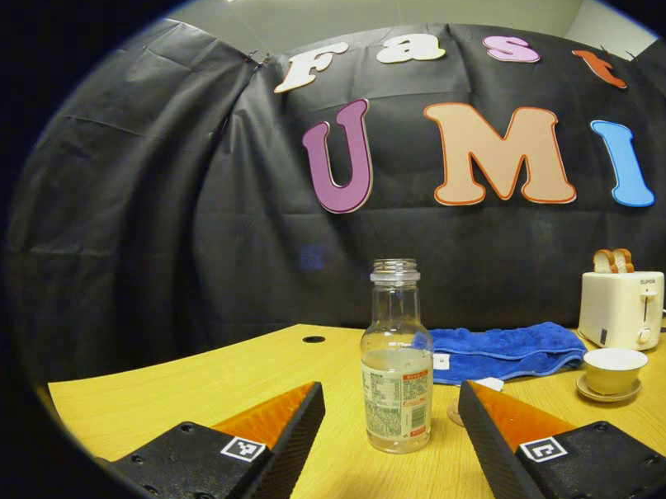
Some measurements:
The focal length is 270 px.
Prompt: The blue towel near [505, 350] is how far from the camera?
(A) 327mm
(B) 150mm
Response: A

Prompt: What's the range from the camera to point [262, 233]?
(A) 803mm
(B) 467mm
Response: A

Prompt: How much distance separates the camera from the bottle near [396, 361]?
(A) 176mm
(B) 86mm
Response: A

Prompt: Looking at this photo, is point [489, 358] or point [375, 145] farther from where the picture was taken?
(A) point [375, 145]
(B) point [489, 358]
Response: A

